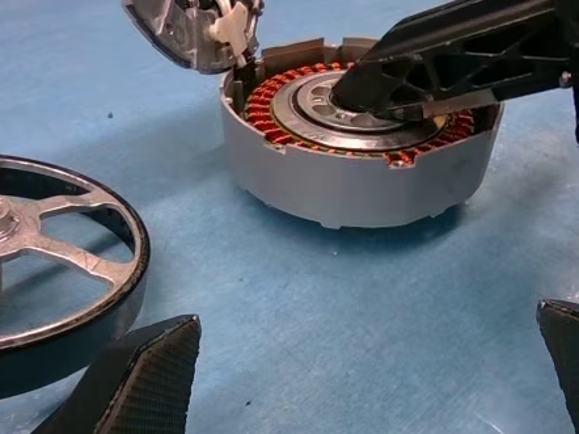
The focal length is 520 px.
Which is the more distant of point (25, 121) and the motor housing at (351, 147)?
=> Probably point (25, 121).
Distance of point (578, 404) from the lens?
=> Depth: 8.4 cm.
Is point (379, 211) out past 30 cm from the camera?
=> nope
Find out if point (318, 226) is farther than 10 cm from the camera
=> yep
Say the depth of point (469, 252).
=> I'd estimate 16.5 cm.
